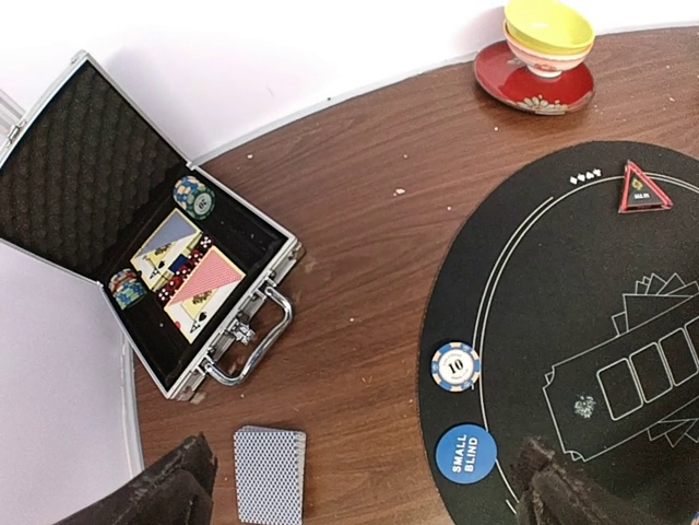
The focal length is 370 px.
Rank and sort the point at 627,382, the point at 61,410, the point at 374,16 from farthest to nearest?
1. the point at 374,16
2. the point at 61,410
3. the point at 627,382

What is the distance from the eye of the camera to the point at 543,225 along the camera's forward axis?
0.319m

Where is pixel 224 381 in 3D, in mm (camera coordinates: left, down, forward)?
(127, 102, 322)

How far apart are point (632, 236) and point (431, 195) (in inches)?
8.31

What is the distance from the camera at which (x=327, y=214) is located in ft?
1.266

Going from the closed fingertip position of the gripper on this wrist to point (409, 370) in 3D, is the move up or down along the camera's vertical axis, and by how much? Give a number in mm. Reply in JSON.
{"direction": "down", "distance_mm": 29}

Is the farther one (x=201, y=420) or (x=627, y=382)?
(x=201, y=420)

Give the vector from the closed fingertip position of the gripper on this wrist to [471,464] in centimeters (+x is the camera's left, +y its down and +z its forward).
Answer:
(-8.8, 9.8, 16.2)

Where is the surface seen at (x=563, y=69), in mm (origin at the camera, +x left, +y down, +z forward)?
(-242, -241, 344)

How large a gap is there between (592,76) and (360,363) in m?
0.436

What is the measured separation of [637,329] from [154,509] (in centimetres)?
35.2

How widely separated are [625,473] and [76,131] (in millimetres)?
600

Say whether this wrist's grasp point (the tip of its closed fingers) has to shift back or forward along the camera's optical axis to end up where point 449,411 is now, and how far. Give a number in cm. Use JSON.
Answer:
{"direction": "forward", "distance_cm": 18.6}

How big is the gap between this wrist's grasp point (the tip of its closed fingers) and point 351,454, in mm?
218

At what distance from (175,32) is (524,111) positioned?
1.390 feet

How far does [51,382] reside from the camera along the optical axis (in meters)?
0.313

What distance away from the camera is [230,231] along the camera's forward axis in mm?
383

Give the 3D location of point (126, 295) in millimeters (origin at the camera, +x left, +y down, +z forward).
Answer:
(273, 26, 373)

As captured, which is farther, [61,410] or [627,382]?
[61,410]

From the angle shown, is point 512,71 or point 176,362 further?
point 512,71

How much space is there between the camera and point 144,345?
353 mm

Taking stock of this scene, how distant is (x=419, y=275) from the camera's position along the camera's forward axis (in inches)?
13.13

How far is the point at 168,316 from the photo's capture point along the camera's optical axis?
0.363 metres

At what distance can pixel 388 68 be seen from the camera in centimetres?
45.1

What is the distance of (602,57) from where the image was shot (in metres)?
0.386

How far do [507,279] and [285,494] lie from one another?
0.269 meters

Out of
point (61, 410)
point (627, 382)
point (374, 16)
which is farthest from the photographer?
point (374, 16)
